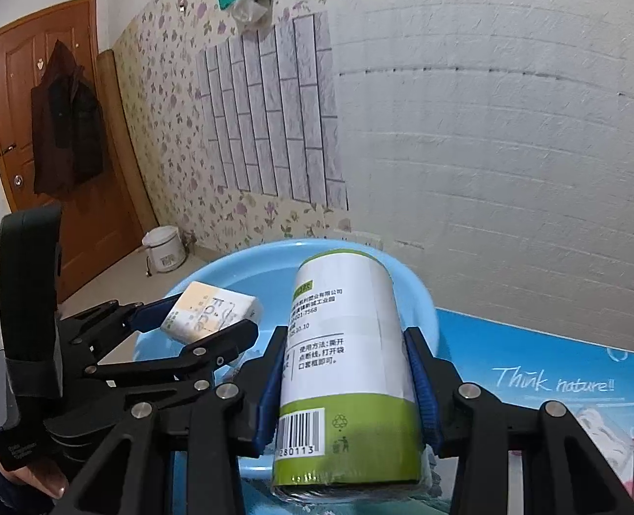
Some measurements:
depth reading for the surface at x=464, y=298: 79.8 cm
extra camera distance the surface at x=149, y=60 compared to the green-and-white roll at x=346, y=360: 104.7 cm
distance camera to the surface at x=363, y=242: 93.4 cm
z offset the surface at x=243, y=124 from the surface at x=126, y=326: 80.1 cm
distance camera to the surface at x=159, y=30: 97.5 cm
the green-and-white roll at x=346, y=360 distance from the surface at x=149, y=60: 173.5 cm
